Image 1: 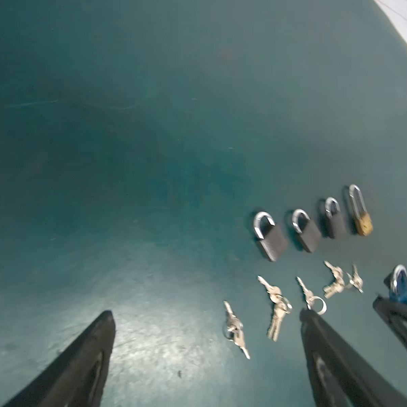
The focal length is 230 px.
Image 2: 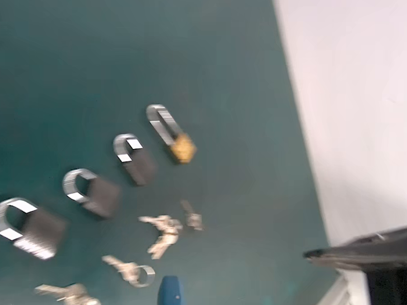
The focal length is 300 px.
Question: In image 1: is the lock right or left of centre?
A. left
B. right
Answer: B

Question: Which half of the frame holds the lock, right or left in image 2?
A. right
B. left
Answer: B

